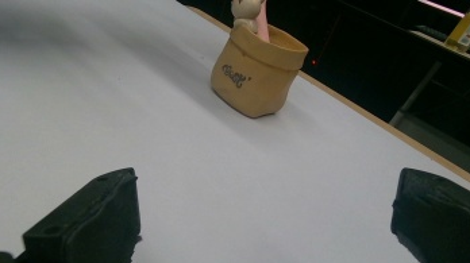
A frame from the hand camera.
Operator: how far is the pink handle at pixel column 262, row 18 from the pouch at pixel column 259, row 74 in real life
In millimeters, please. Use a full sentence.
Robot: The segment joining the pouch at pixel column 259, row 74 and the pink handle at pixel column 262, row 18 has a length of 60 millimeters.
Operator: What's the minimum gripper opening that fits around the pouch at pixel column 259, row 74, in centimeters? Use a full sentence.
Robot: A gripper closing on the pouch at pixel column 259, row 74 needs an opening of about 7.6 centimeters.
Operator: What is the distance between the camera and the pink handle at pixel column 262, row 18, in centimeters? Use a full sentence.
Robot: The pink handle at pixel column 262, row 18 is at a depth of 28.6 centimeters.
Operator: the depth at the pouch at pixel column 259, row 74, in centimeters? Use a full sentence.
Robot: The estimated depth of the pouch at pixel column 259, row 74 from the camera is 27.6 centimeters.
